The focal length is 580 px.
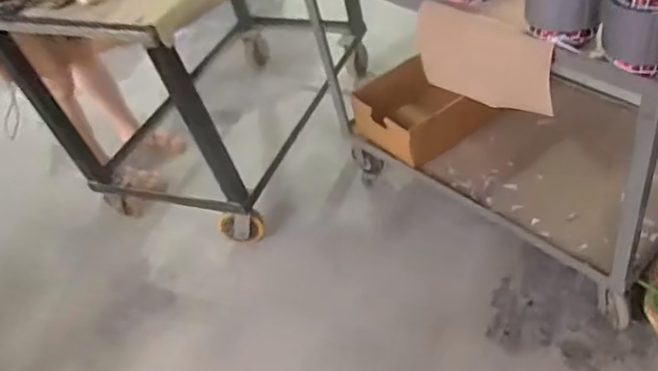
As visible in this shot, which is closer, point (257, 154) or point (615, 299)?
point (615, 299)

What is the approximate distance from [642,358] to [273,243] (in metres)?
1.19

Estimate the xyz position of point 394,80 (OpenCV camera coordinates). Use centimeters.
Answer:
(21.8, -33.2, 186.7)

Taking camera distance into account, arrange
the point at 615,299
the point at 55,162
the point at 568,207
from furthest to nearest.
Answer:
the point at 55,162
the point at 568,207
the point at 615,299

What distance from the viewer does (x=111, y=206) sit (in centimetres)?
208.3

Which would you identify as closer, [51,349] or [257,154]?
[51,349]

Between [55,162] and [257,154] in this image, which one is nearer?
[257,154]

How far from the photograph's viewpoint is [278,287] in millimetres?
2006

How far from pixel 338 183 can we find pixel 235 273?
48.4cm

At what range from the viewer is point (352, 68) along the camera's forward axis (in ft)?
7.70

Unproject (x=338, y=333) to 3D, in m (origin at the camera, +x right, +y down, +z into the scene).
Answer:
(0.038, 0.449, 1.758)

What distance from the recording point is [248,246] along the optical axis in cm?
190.3

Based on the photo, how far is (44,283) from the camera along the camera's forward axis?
1.93 m

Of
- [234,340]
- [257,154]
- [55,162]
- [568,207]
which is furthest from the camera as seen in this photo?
[55,162]

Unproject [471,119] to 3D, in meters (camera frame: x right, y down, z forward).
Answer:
(0.435, -0.198, 1.716)

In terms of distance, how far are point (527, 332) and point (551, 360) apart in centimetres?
10.8

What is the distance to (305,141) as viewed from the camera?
2.08 meters

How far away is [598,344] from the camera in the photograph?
1.41 metres

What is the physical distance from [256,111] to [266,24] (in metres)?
0.43

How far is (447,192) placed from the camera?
1.79 meters

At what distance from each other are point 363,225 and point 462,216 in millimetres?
386

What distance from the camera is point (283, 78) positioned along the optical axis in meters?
2.49

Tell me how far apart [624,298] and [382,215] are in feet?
2.77
